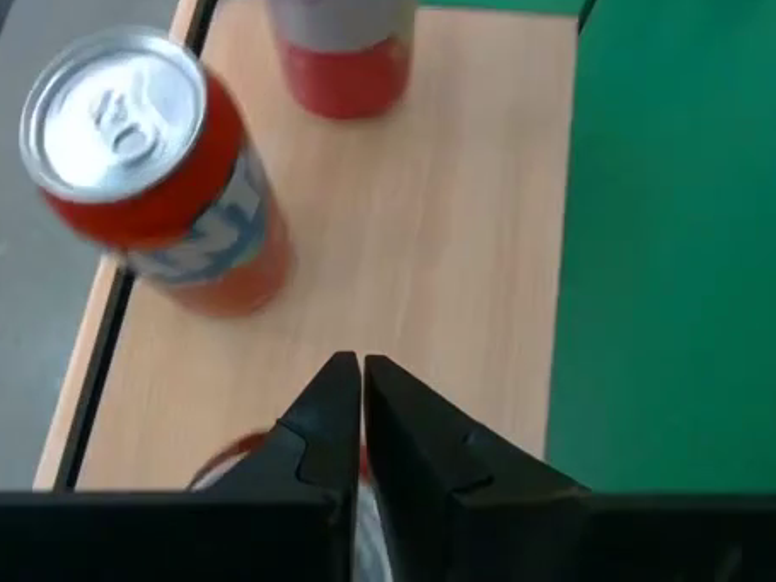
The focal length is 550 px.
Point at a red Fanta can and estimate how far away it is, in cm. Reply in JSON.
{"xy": [341, 9], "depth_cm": 20.3}
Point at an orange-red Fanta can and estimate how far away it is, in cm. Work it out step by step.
Pixel: (144, 166)
Opposite edges: (98, 243), (235, 106)
Span in the image = sqrt((235 - 98)**2 + (243 - 106)**2) = 194 px
Actual span ~ 5.6 cm
Distance from the camera = focal length * actual span / span in the image = 550 * 5.6 / 194 = 15.9 cm
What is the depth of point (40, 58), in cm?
143.7
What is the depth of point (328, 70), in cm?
23.7
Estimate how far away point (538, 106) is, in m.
0.27
